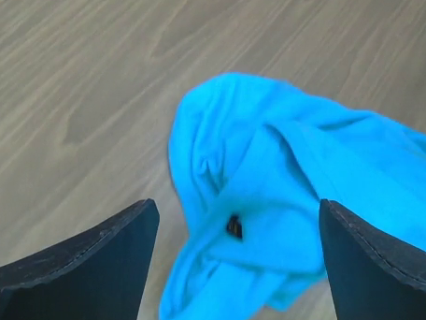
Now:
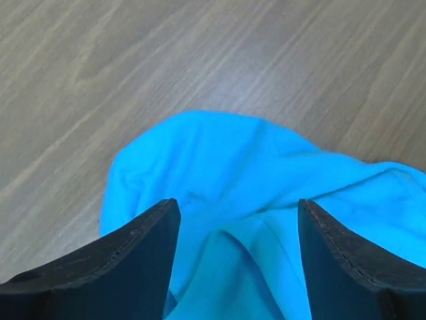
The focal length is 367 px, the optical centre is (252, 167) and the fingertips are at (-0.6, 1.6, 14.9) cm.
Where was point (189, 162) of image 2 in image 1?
[232, 101]
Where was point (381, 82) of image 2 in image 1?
[358, 64]
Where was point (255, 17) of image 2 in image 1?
[268, 21]
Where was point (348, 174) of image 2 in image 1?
[342, 114]
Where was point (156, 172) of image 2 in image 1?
[211, 107]
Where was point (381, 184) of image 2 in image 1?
[366, 123]
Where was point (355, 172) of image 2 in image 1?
[346, 113]
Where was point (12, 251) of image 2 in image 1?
[104, 169]
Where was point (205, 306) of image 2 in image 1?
[253, 176]
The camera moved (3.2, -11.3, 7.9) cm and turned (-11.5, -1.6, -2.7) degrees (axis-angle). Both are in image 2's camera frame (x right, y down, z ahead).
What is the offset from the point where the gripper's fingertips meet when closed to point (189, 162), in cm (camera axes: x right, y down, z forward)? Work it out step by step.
Match in image 1: (232, 101)
Lens distortion: small
With the camera's turn undone = (232, 101) rotated by (11.5, 1.6, 2.7) degrees = (247, 20)
Disparity in y = 20 - 162 = -142 px
Pixels from centre = 20 - 167 = -147 px
Depth = (focal length × move down - pixels from centre × move ahead) / disparity = (367 × (-11.3) - (-147) × 7.9) / (-142) = (-4147.1 - (-1161.3)) / (-142) = -2985.8 / (-142) = 21.0 cm
Right of the camera = (x - centre x) × depth / focal length = (189 - 252) × 21.0 / 367 = -3.6 cm
Down from the camera = (y - centre y) × depth / focal length = (162 - 167) × 21.0 / 367 = -0.3 cm
From the fingertips = (right, down, depth) - fingertips = (-3.6, -0.3, 21.0) - (-0.6, 1.6, 14.9) = (-3.0, -1.9, 6.1) cm
Between the fingers? no
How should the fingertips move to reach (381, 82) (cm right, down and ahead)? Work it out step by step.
Match in image 1: (358, 64)
Lens distortion: small
With the camera's turn undone = (358, 64) rotated by (11.5, 1.6, 2.7) degrees = (385, -17)
Disparity in y = -17 - 82 = -99 px
Pixels from centre = -17 - 167 = -184 px
Depth = (focal length × move down - pixels from centre × move ahead) / disparity = (367 × (-11.3) - (-184) × 7.9) / (-99) = (-4147.1 - (-1453.6)) / (-99) = -2693.5 / (-99) = 27.2 cm
Right of the camera = (x - centre x) × depth / focal length = (381 - 252) × 27.2 / 367 = 9.6 cm
Down from the camera = (y - centre y) × depth / focal length = (82 - 167) × 27.2 / 367 = -6.3 cm
From the fingertips = (right, down, depth) - fingertips = (9.6, -6.3, 27.2) - (-0.6, 1.6, 14.9) = (10.2, -7.9, 12.3) cm
Between the fingers? no
